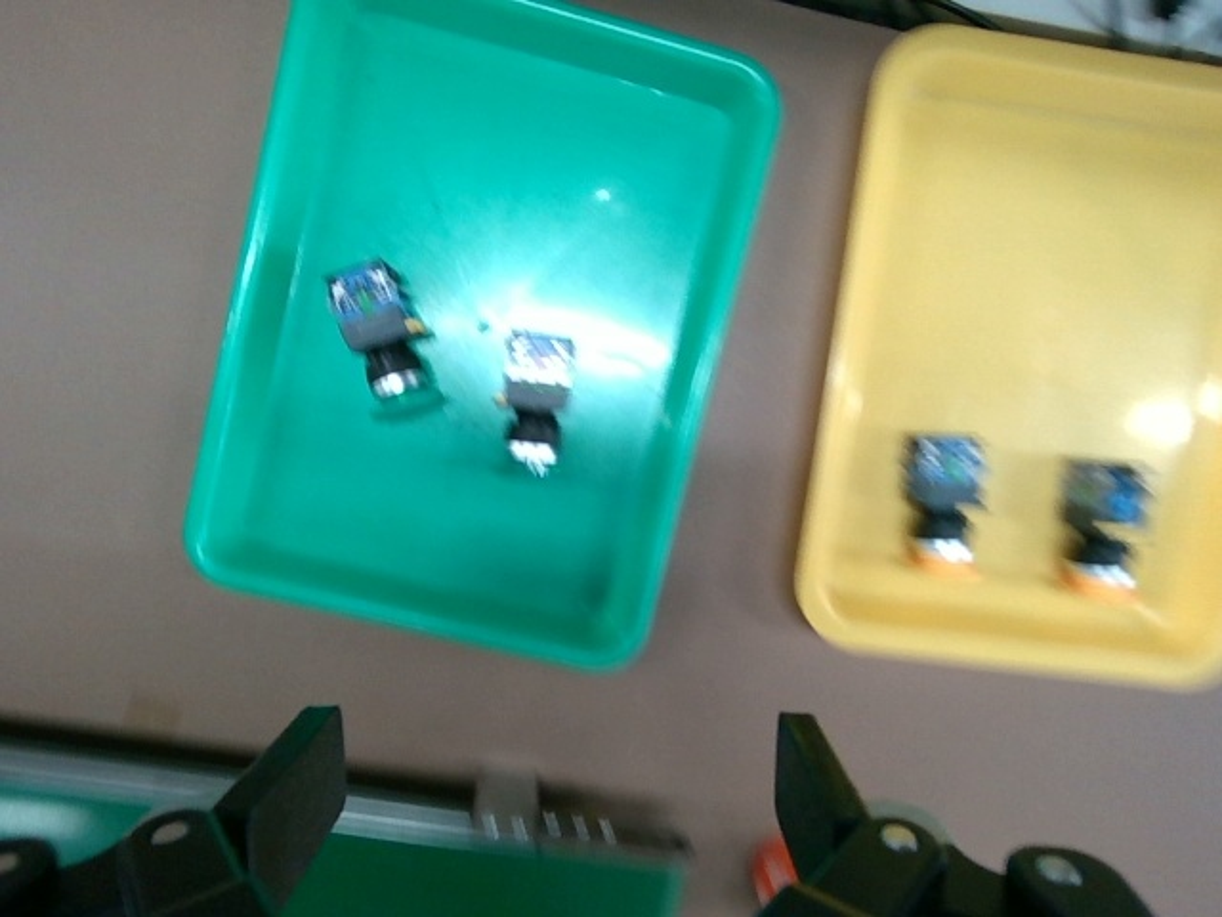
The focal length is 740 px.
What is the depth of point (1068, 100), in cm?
40.6
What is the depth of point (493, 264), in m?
0.407
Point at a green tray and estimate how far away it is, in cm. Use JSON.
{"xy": [554, 163], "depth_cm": 40.3}
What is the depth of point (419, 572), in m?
0.419
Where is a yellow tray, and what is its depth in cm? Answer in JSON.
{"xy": [1033, 281], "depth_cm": 42.1}
